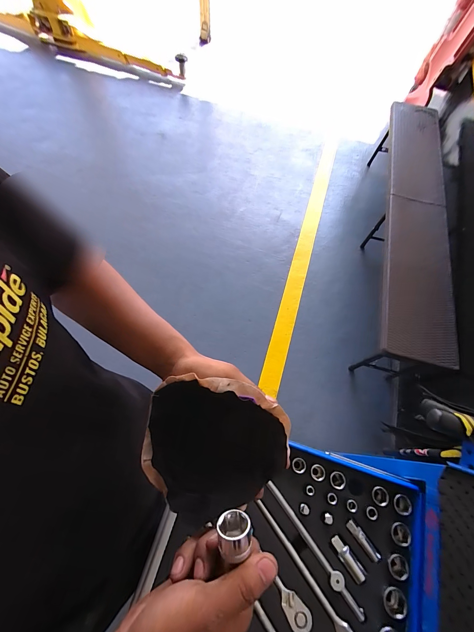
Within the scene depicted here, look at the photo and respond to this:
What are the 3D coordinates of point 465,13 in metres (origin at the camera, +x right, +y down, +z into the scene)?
(1.392, -1.847, 1.662)

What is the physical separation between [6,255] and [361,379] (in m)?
1.485

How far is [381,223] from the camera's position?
159.4 centimetres

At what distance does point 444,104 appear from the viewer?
1.851m

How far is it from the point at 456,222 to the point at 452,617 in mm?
1677

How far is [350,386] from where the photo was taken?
4.586 feet

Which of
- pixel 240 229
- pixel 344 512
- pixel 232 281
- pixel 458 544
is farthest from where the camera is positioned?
pixel 240 229

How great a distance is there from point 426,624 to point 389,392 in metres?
1.046

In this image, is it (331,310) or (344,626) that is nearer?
(344,626)

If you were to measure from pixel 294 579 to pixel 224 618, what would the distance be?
31.4 cm

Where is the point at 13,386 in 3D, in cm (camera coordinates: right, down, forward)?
(-15.7, 5.0, 19.1)

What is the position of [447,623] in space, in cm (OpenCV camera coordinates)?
(27.3, 39.8, 35.3)

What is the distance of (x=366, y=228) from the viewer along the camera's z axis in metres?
1.827

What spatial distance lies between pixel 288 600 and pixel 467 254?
1499mm

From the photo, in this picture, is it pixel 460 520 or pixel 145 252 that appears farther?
pixel 145 252

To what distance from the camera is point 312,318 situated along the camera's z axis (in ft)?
5.187

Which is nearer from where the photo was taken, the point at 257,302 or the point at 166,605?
the point at 166,605

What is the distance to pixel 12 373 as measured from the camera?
191 millimetres

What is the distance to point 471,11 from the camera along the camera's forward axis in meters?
1.672

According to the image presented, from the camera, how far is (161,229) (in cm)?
170.9

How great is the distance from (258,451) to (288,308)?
4.472 ft

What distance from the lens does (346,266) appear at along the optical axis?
170.0 cm

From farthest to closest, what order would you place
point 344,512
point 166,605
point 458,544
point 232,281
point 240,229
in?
point 240,229 > point 232,281 > point 344,512 > point 458,544 > point 166,605
